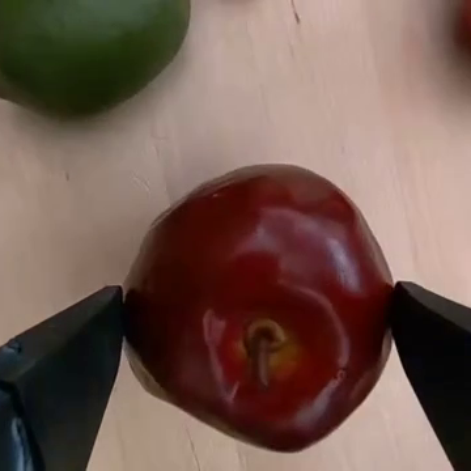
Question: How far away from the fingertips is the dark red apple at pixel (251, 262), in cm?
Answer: 2.0 cm from the fingertips.

